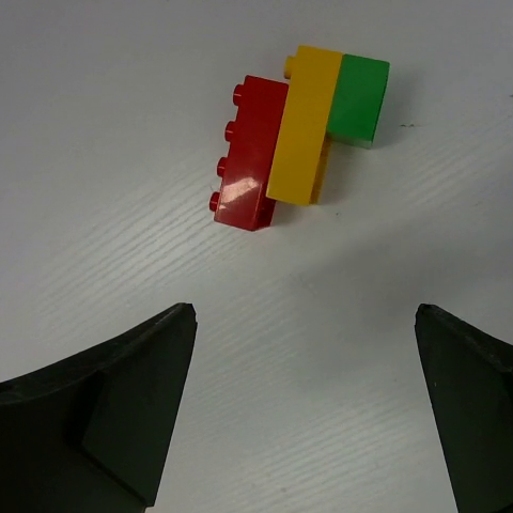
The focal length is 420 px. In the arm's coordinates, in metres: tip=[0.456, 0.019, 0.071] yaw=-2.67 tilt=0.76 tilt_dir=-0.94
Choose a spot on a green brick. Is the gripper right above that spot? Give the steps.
Green brick: pixel (362, 79)
Spot straight below the gripper: (324, 281)
Offset right in the image ≈ 0.019 m
Offset up in the image ≈ 0.089 m
Image right, in the arm's axes = (cos(yaw), sin(yaw)) = (cos(-2.67), sin(-2.67)) = (-0.891, -0.454)
Image up, in the arm's axes = (-sin(yaw), cos(yaw)) = (0.454, -0.891)
Move = offset right · image right + offset up · image up = 0.019 · (-0.891, -0.454) + 0.089 · (0.454, -0.891) = (0.023, -0.088) m
Target = tip + move = (0.456, 0.019) + (0.023, -0.088) = (0.479, -0.069) m
Distance to move = √(0.023² + (-0.088)²) = 0.091 m
Lined up (within 0.02 m)? 0.091 ≥ 0.02, so no
